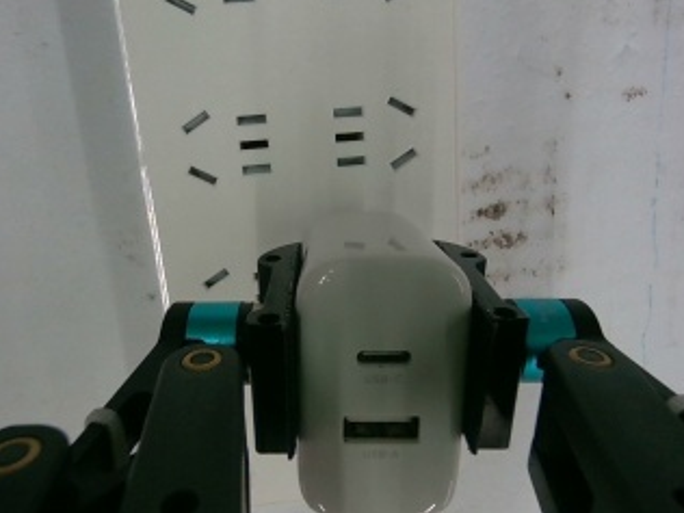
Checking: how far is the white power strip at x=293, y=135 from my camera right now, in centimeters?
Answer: roughly 12.2 cm
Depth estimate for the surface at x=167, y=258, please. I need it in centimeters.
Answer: roughly 12.6 cm
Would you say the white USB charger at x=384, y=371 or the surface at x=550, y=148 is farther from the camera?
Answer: the surface at x=550, y=148
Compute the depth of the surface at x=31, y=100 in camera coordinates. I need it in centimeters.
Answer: roughly 13.6 cm
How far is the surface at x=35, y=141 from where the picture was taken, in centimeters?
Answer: roughly 13.9 cm
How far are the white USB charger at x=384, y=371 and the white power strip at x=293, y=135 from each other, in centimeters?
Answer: roughly 6.9 cm
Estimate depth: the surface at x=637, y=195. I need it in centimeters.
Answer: roughly 16.9 cm
